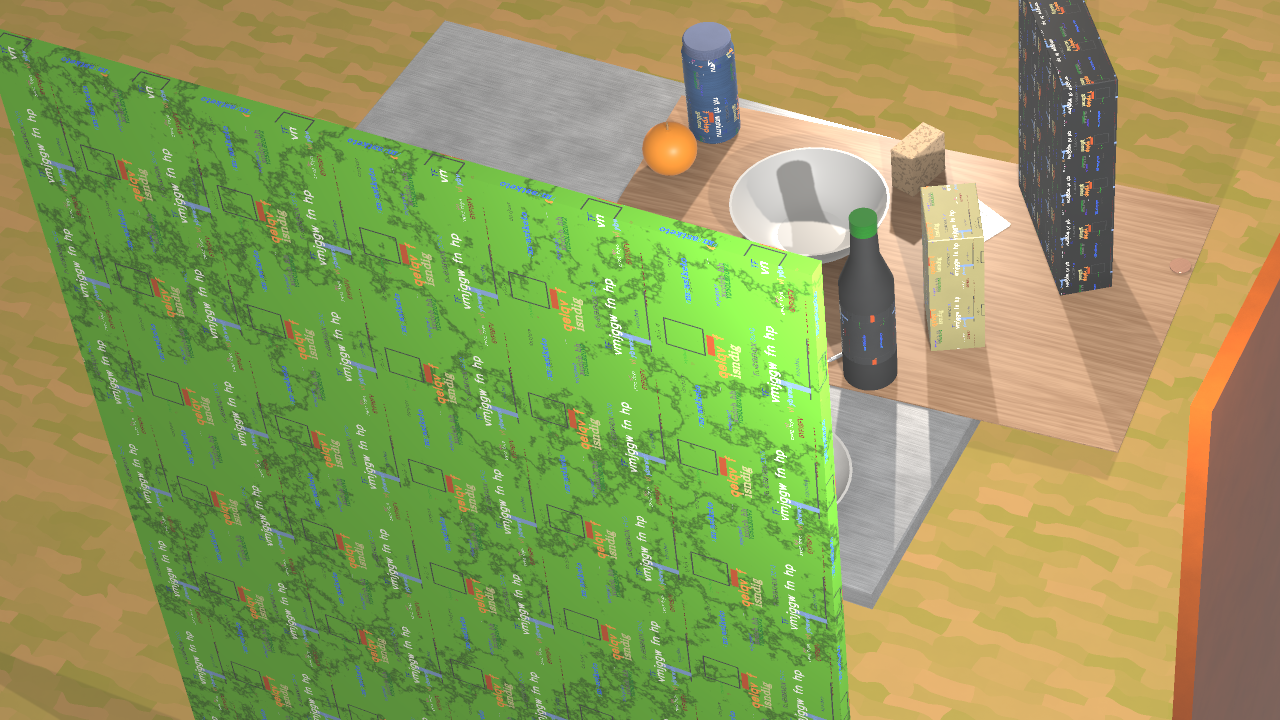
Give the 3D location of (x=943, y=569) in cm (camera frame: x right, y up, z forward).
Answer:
(41.2, -28.4, 412.1)

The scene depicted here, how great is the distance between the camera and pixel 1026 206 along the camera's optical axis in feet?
11.528

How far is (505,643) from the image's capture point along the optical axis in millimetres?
3325

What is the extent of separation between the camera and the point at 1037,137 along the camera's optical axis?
3374mm

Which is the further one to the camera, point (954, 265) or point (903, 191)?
point (903, 191)

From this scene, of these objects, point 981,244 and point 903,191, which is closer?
point 981,244

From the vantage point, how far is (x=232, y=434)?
10.812ft

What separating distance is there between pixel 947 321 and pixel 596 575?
499 mm

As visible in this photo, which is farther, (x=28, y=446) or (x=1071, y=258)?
(x=28, y=446)

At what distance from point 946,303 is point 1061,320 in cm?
15.2

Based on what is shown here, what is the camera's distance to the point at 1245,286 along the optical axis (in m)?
4.450

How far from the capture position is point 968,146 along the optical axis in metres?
4.719

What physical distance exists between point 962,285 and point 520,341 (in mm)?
588

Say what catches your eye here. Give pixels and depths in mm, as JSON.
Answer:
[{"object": "jar", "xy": [710, 82], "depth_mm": 3563}]

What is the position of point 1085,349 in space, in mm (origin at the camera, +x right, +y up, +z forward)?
(490, 12, 3344)

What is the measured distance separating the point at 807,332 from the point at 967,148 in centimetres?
204.2

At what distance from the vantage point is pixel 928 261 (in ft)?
10.711

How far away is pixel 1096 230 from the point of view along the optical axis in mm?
3343
